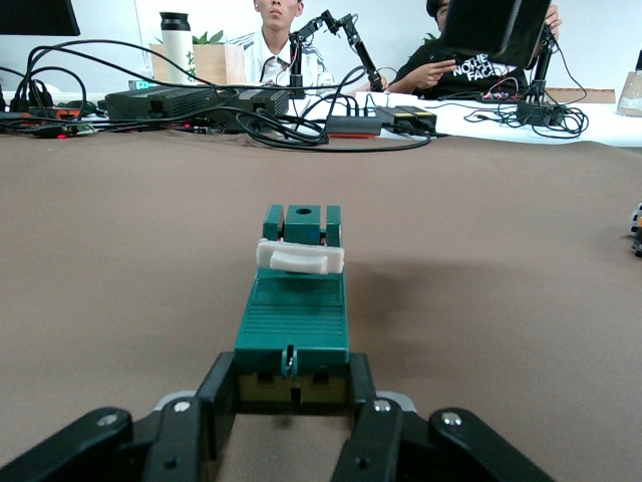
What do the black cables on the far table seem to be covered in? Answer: Rubber or plastic
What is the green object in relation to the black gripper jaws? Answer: The green object is held between the black gripper jaws.
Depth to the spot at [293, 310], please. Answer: about 16.2 centimeters
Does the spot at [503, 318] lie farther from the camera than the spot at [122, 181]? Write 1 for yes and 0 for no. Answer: 0
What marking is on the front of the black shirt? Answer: White lettering
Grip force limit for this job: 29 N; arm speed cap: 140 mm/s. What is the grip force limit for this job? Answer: 29 N
